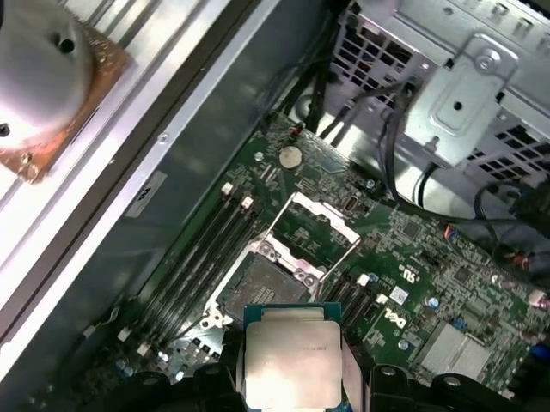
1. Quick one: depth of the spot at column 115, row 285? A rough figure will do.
Estimated at 248 mm.
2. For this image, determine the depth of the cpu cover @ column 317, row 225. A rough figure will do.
Roughly 298 mm.
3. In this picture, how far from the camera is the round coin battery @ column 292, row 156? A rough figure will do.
Somewhere near 297 mm.
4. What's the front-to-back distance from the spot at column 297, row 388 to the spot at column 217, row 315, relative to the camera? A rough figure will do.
About 141 mm.
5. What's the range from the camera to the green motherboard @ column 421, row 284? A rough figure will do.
The depth is 293 mm.
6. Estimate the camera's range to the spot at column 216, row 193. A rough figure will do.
The camera is 300 mm from the spot at column 216, row 193.
